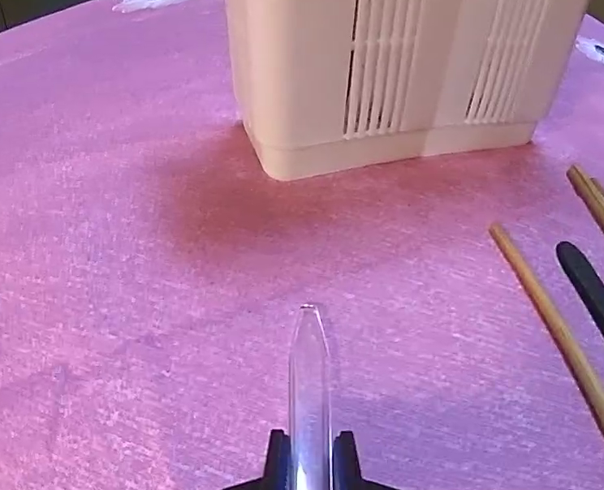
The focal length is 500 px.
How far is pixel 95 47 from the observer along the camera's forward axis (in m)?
0.290

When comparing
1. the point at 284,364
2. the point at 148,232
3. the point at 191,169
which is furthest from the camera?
the point at 191,169

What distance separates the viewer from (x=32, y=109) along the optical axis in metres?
0.240

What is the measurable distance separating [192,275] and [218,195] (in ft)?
0.127

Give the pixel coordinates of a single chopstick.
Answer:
[598, 412]

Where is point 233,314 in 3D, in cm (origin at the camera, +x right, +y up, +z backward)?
(-2.1, -2.1, -15.1)

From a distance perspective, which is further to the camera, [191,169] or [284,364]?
[191,169]

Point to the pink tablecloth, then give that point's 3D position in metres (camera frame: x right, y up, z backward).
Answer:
(54, 250), at (-0.091, 0.001, -0.169)

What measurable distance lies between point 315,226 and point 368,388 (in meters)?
0.064

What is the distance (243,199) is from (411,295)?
7.1 centimetres

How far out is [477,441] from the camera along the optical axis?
4.88 inches

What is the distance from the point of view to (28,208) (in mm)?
185

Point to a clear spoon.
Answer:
(310, 412)

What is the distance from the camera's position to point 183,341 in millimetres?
144

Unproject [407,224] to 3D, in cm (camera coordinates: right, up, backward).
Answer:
(3.8, 0.8, -17.9)

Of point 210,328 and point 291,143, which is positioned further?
point 291,143

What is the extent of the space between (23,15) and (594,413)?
62.38 inches

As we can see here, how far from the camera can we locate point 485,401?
133 millimetres

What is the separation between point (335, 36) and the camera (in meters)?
0.149

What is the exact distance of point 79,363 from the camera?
138mm
